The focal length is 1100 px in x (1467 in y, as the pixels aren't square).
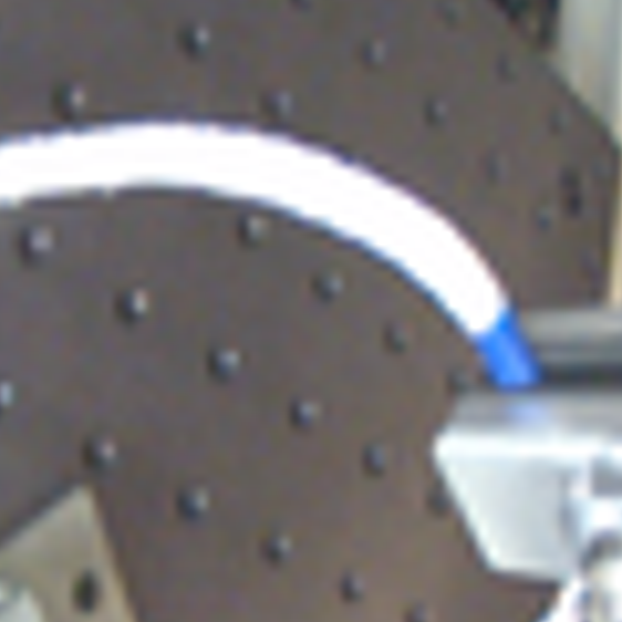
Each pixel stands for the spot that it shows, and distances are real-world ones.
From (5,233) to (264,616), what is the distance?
89 mm

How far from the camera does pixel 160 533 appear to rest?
0.23m

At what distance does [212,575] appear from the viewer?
0.24 metres

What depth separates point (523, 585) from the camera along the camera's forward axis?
0.31 m

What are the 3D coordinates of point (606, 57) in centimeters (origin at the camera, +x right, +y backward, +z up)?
(11.0, -39.9, 7.2)

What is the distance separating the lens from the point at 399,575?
278mm

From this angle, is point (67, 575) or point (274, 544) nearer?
point (67, 575)

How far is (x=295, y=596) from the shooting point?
0.839 ft

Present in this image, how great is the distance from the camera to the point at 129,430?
0.23m

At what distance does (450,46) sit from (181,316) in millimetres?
108

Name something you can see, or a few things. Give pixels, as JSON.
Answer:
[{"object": "cable", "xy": [129, 160]}]

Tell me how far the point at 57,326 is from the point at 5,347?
0.040ft

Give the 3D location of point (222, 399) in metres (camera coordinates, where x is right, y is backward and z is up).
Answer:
(-0.020, -0.246, -0.015)

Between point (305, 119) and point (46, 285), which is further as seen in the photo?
point (305, 119)

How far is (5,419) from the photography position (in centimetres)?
21.2

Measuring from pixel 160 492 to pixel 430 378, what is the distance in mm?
86

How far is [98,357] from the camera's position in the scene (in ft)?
0.74

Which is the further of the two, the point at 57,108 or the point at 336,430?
the point at 336,430
